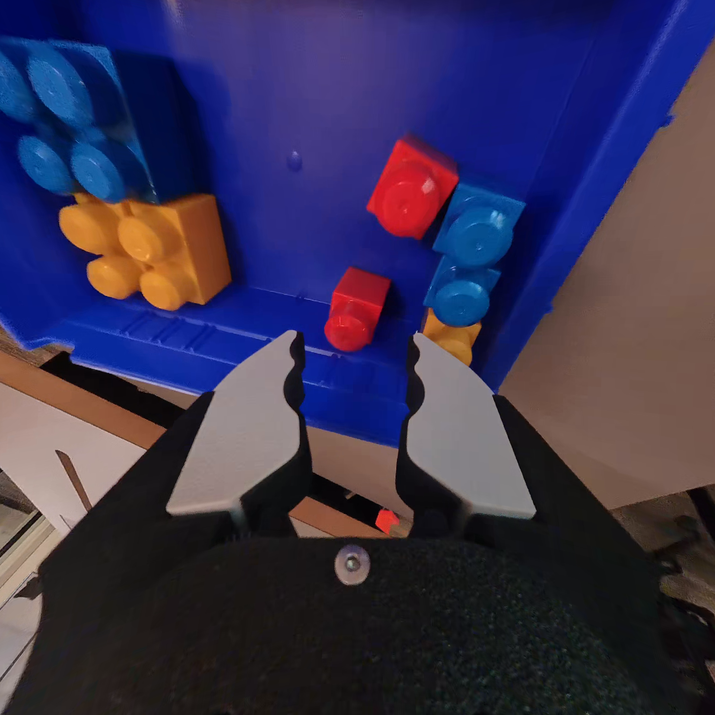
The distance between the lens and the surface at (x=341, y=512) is 412 mm.
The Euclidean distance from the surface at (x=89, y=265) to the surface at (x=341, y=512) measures 381 mm.
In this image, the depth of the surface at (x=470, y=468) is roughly 69 mm.
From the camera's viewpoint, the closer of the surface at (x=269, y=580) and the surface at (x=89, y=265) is the surface at (x=269, y=580).
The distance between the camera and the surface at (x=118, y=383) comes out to 419 mm.
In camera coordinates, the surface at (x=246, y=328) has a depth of 207 mm.
